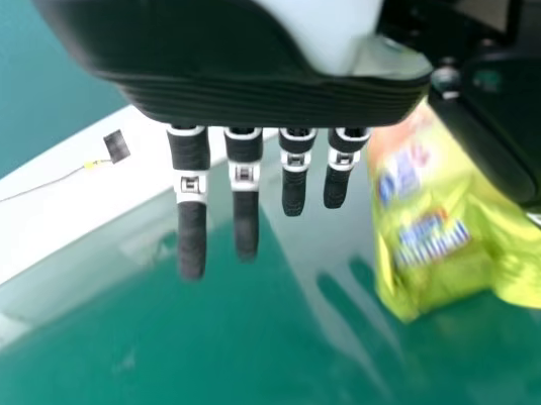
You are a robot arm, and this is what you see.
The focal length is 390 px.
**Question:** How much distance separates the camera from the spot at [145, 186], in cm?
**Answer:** 35.3 centimetres.

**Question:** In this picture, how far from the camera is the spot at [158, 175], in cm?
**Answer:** 35.4 centimetres.

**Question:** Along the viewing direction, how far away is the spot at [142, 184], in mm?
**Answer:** 351 millimetres.

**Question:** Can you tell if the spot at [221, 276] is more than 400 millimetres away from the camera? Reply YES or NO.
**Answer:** NO.

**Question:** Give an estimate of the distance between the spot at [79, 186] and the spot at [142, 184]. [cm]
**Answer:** 6.1 centimetres.

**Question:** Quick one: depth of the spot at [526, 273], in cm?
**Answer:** 10.2 centimetres.

